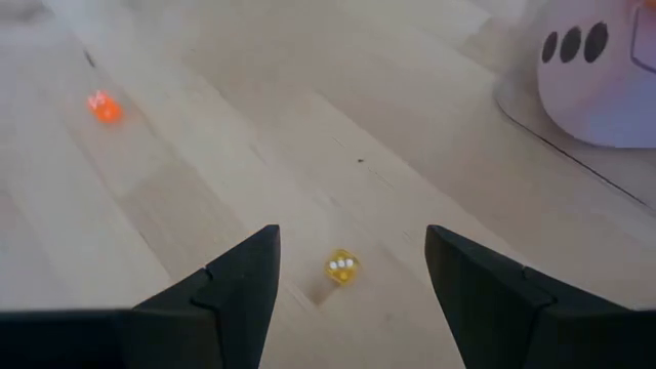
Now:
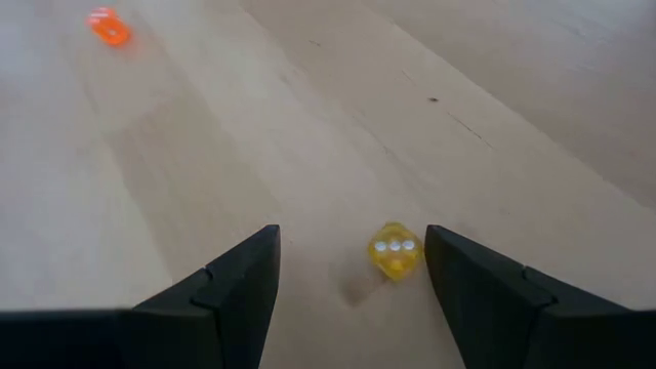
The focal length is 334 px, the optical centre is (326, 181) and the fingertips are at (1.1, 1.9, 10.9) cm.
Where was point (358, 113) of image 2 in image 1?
[308, 172]
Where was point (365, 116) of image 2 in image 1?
[313, 174]
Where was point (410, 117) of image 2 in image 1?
[344, 173]
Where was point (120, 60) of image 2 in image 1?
[115, 135]
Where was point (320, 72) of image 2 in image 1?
[278, 141]
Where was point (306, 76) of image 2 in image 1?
[268, 144]
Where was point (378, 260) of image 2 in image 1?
[331, 273]
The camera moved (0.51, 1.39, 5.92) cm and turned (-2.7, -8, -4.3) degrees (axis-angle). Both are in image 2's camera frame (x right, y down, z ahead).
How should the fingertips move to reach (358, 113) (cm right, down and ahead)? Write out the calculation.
Match in image 1: (308, 172)
Lens distortion: small
Without the rotation = (308, 172) rotated by (2.7, 8, 4.3) degrees = (356, 157)
Parallax in y = 157 - 113 = 44 px
Pixels from centre = 157 - 181 = -24 px
Depth = (focal length × move down - pixels from centre × move ahead) / parallax = (334 × 1.39 - (-24) × 5.92) / 44 = (464.26 - (-142.08)) / 44 = 606.34 / 44 = 13.8 cm
Right of the camera = (x - centre x) × depth / focal length = (358 - 326) × 13.8 / 334 = 1.3 cm
Down from the camera = (y - centre y) × depth / focal length = (113 - 181) × 13.8 / 334 = -2.8 cm
From the fingertips = (right, down, depth) - fingertips = (1.3, -2.8, 13.8) - (1.1, 1.9, 10.9) = (0.2, -4.7, 2.9) cm
Between the fingers? no
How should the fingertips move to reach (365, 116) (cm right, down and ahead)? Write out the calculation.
Match in image 1: (313, 174)
Lens distortion: small
Without the rotation = (313, 174) rotated by (2.7, 8, 4.3) degrees = (361, 159)
Parallax in y = 159 - 116 = 43 px
Pixels from centre = 159 - 181 = -22 px
Depth = (focal length × move down - pixels from centre × move ahead) / parallax = (334 × 1.39 - (-22) × 5.92) / 43 = (464.26 - (-130.24)) / 43 = 594.5 / 43 = 13.8 cm
Right of the camera = (x - centre x) × depth / focal length = (365 - 326) × 13.8 / 334 = 1.6 cm
Down from the camera = (y - centre y) × depth / focal length = (116 - 181) × 13.8 / 334 = -2.7 cm
From the fingertips = (right, down, depth) - fingertips = (1.6, -2.7, 13.8) - (1.1, 1.9, 10.9) = (0.5, -4.6, 2.9) cm
Between the fingers? no
